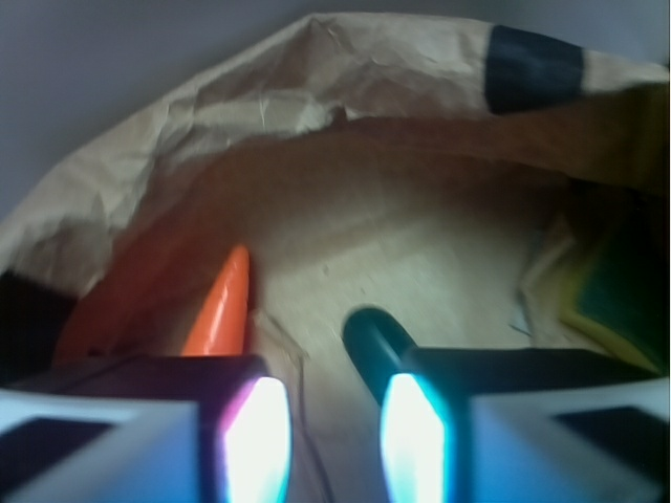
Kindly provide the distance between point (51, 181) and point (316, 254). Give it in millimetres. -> 108mm
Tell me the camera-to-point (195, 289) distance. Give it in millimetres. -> 161mm
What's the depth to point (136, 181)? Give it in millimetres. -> 87mm
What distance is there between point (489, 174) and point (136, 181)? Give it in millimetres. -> 146mm
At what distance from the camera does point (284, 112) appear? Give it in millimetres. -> 93mm
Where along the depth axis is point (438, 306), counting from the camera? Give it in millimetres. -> 153mm
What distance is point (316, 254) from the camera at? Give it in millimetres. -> 167mm
